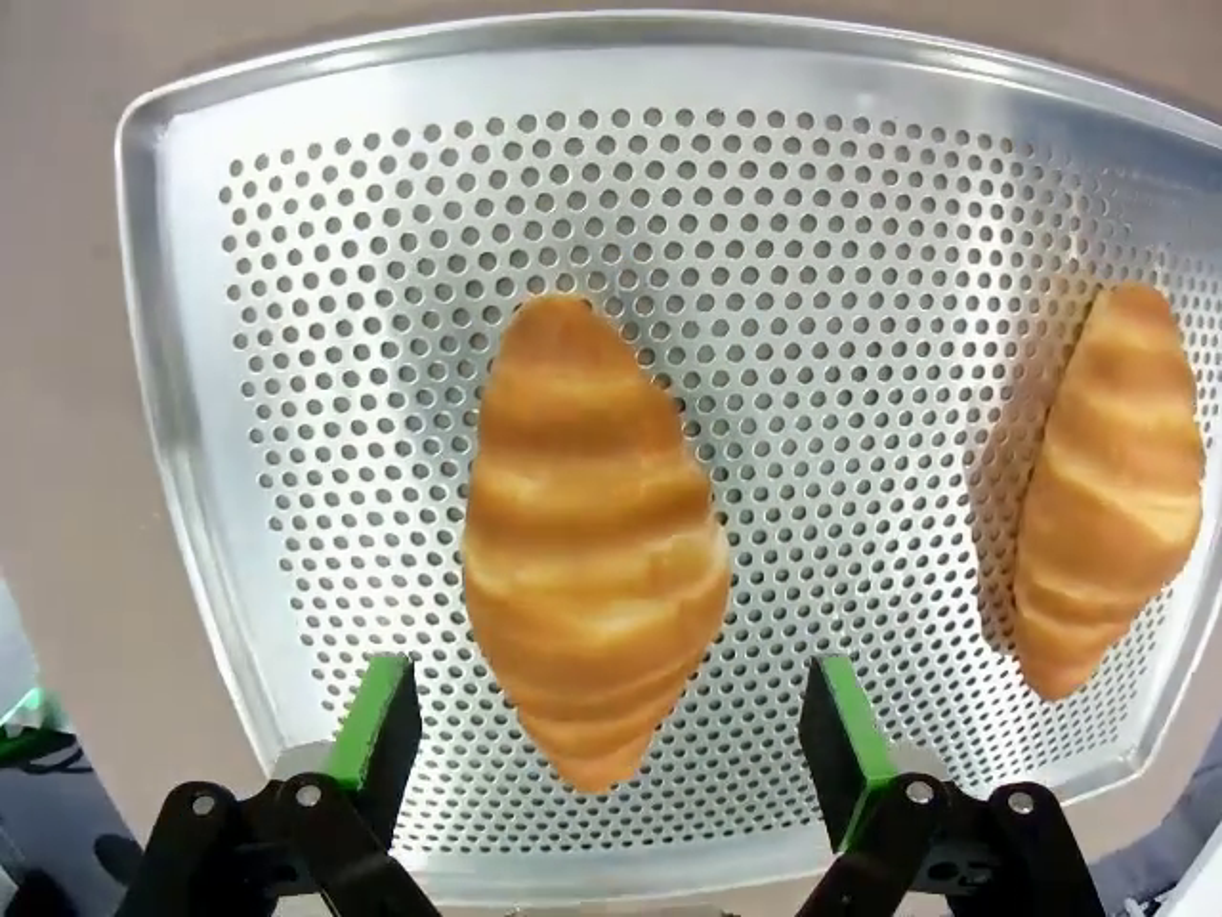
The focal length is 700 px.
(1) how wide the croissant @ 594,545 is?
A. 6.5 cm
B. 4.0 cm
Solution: A
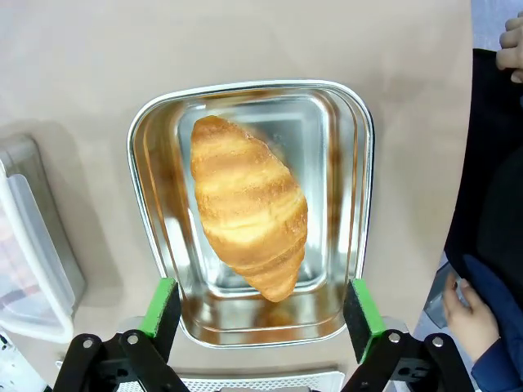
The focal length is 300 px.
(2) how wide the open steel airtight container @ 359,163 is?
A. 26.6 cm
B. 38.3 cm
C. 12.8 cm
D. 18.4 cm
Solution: C
